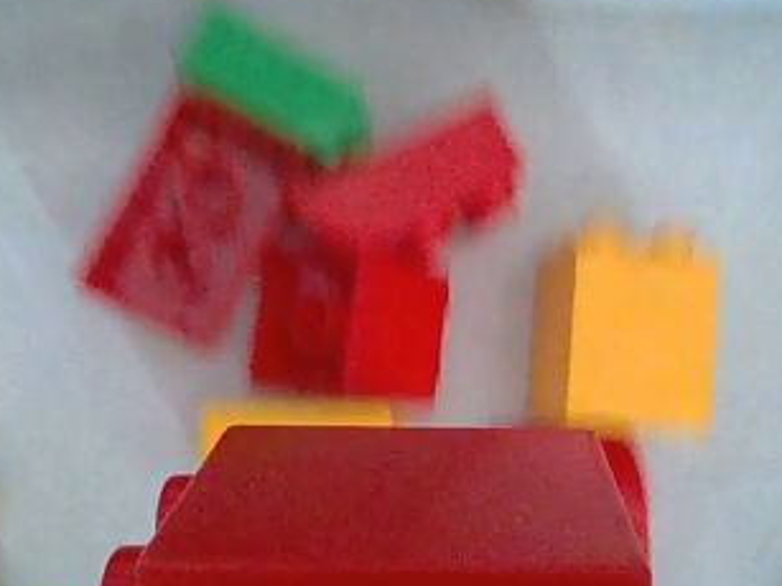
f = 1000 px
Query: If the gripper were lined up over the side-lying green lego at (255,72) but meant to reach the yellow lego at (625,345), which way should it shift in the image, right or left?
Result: Right.
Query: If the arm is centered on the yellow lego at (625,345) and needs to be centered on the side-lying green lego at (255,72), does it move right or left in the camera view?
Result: Left.
